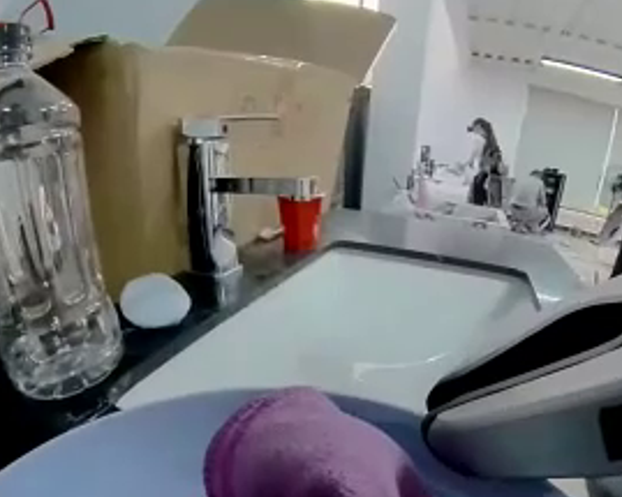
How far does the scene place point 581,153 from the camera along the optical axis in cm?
398.2

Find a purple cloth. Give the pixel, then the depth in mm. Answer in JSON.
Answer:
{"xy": [308, 470], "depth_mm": 83}

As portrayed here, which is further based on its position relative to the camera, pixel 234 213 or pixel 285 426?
pixel 234 213

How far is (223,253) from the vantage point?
0.402m

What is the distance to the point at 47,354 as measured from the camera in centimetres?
19.2

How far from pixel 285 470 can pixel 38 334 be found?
0.189 meters

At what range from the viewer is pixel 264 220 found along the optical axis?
22.46 inches

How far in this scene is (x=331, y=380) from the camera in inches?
9.86

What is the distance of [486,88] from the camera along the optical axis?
14.227ft

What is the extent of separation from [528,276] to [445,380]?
40.7 cm

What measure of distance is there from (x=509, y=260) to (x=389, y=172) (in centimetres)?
126.8

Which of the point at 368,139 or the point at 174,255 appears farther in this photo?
the point at 368,139

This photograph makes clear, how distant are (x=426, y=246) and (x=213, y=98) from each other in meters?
0.375

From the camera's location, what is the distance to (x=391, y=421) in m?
0.125

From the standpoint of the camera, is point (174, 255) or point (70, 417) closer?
point (70, 417)

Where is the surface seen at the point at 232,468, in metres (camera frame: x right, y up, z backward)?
(-0.028, -0.069, -0.098)

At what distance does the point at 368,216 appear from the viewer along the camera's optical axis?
0.767m

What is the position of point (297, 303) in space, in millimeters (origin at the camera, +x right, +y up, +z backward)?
(-15, -59, -374)
